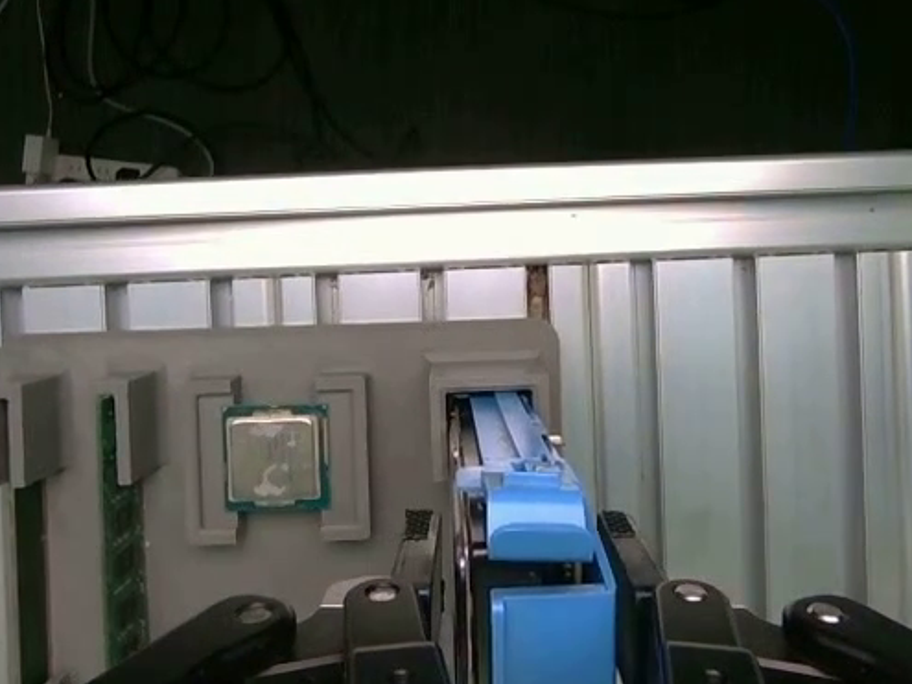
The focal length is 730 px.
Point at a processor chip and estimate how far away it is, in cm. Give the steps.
Position in the image: (277, 458)
Edges: (274, 409), (277, 508)
Size in the image = √((277 − 274)² + (508 − 409)²) = 99 px
Real size ≈ 3.6 cm
Distance = focal length × real size / size in the image = 730 × 3.6 / 99 = 26.5 cm
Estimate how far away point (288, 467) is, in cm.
25.7
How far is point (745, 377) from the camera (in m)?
0.282
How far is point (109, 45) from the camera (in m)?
1.115
